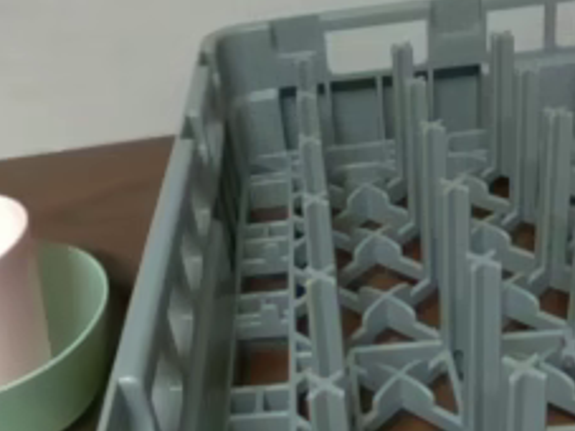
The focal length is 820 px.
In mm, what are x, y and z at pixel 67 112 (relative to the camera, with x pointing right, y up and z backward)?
(-166, 76, -611)

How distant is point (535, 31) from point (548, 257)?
6.83 inches

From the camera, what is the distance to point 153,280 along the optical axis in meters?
0.264

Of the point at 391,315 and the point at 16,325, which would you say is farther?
the point at 391,315

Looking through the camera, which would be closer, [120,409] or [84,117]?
[120,409]

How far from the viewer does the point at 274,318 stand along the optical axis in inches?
15.10

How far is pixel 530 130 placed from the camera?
1.618 ft

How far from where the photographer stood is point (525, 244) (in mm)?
444

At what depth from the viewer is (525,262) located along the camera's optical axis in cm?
41.7

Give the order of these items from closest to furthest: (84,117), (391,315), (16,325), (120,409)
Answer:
(120,409) < (16,325) < (391,315) < (84,117)

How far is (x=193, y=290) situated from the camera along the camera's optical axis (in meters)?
0.307

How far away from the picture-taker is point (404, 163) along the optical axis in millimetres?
501

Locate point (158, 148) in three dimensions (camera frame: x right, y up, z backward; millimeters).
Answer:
(-96, 49, -604)

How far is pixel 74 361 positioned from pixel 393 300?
14.8 centimetres

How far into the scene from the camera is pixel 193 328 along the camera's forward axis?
0.294 m

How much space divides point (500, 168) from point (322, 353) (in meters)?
0.251

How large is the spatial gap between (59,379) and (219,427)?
0.068 meters

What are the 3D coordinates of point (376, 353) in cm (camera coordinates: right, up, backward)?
(3.8, -6.0, -35.7)

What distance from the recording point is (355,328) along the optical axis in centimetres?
38.5

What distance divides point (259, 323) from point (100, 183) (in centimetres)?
22.7

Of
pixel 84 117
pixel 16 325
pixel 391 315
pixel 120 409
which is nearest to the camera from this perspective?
pixel 120 409

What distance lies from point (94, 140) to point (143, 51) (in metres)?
0.080
